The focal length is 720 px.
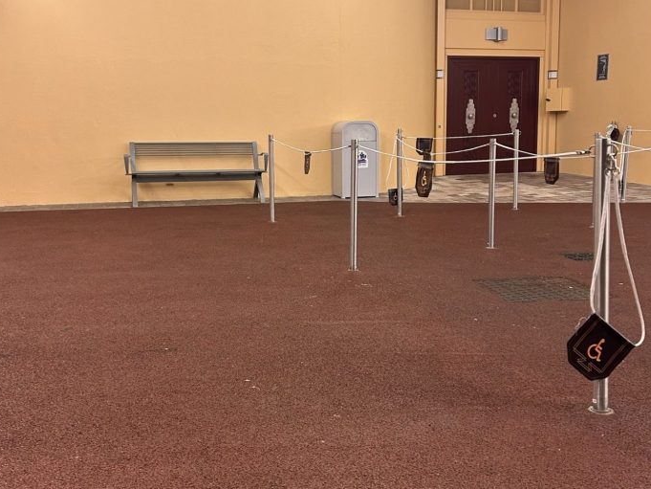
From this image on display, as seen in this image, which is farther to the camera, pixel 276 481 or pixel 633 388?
pixel 633 388

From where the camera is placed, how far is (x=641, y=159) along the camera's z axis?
12.5 metres

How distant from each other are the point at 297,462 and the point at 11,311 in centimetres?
294

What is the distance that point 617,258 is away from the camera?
636 centimetres

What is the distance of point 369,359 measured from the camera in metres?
3.73

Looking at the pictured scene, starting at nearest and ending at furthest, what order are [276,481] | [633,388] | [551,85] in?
[276,481], [633,388], [551,85]

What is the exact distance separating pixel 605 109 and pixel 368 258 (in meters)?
8.76

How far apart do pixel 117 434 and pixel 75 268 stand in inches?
143

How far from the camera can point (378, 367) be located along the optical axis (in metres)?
3.60

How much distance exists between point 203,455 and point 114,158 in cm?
894

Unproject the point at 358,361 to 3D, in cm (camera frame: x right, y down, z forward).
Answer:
(17, 60, 370)

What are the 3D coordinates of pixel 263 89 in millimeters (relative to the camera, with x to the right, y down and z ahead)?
(-972, -2423, 11316)

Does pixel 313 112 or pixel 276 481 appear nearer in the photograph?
pixel 276 481

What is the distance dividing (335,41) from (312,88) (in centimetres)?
82

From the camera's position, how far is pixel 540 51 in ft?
48.4

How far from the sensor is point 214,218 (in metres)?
9.28

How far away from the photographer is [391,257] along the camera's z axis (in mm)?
6498

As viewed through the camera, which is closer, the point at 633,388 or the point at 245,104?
the point at 633,388

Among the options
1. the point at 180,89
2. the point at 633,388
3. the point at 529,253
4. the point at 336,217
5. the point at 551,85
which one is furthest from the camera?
the point at 551,85

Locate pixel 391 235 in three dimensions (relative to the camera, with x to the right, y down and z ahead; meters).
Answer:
(0.71, -0.09, 7.75)

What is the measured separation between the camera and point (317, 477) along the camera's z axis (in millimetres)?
2503

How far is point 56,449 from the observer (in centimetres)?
273

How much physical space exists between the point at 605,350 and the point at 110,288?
381 centimetres
